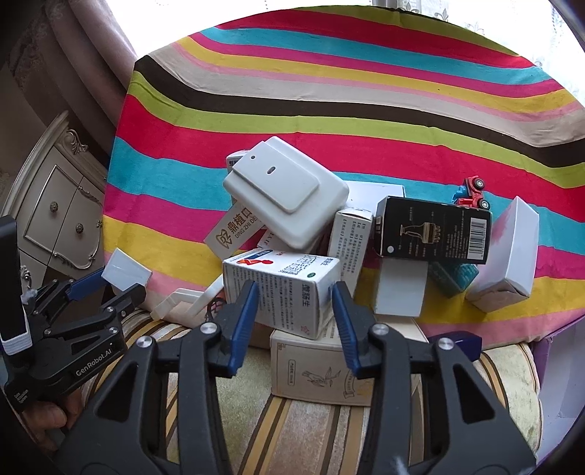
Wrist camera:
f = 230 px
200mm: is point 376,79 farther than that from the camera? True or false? True
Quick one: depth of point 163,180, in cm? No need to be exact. It's roughly 26cm from the lens.
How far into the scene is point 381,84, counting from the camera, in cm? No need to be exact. 33cm or so.
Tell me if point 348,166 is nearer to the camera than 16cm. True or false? False
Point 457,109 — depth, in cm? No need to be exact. Estimated at 28cm.
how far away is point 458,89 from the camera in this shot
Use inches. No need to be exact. It's about 12in away.
